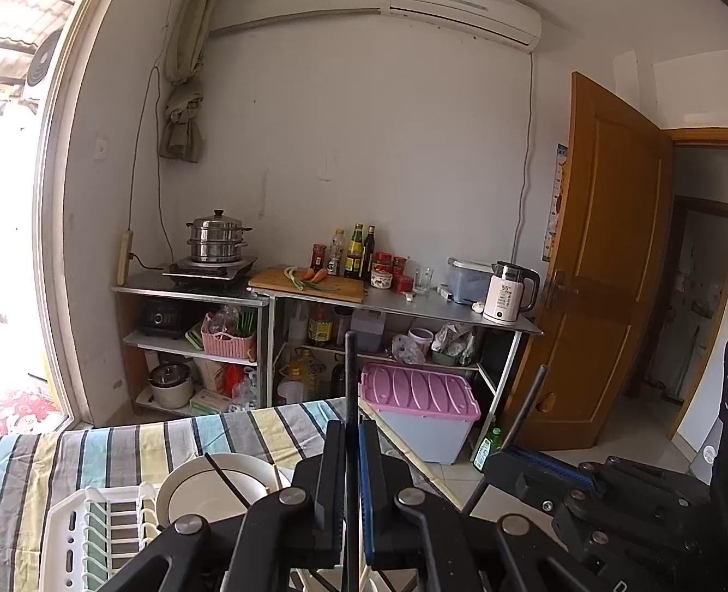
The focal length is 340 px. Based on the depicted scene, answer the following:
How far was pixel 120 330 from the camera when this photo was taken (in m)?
1.24

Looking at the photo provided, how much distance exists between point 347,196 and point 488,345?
1.01 m

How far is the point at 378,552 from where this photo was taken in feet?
0.20

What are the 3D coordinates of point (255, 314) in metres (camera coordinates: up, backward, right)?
(-0.068, -1.298, -0.435)

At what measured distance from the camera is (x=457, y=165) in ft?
5.05

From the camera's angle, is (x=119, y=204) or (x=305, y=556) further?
(x=119, y=204)

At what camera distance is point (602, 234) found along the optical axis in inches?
49.24

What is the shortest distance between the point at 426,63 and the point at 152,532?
1.96 metres

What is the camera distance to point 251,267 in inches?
58.18

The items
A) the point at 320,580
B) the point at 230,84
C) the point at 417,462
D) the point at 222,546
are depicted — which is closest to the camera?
the point at 222,546

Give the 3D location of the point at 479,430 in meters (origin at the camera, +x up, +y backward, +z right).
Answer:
(-0.643, -1.484, 0.576)

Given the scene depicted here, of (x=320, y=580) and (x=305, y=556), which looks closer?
(x=305, y=556)

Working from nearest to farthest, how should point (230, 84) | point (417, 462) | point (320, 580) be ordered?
point (320, 580) < point (417, 462) < point (230, 84)

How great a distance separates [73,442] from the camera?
346 mm

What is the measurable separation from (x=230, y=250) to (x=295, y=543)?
1428 millimetres

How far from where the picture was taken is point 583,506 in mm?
91

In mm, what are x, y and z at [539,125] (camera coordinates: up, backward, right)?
(955, -1469, 939)

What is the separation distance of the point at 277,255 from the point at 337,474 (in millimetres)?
1633

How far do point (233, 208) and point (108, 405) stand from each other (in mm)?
1142

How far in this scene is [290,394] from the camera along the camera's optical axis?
4.884 ft

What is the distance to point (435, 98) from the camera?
1.46 meters

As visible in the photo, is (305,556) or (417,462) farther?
(417,462)

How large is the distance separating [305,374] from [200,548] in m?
1.54
